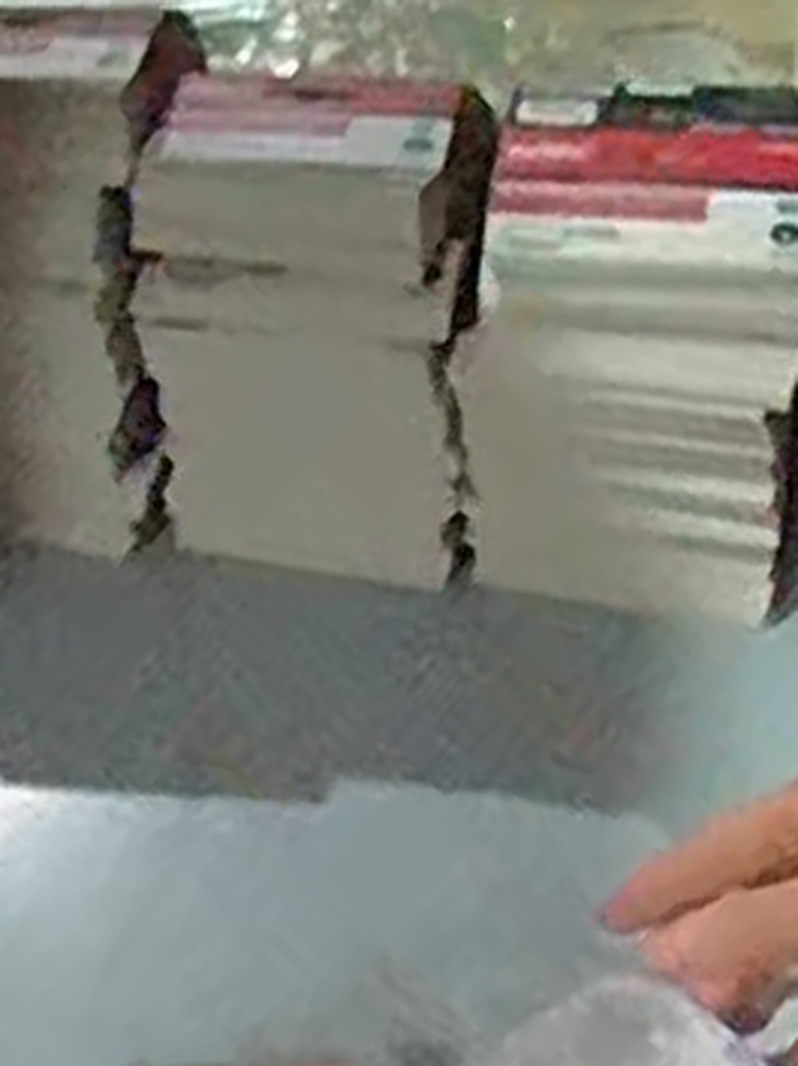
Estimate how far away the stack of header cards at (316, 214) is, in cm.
63.1
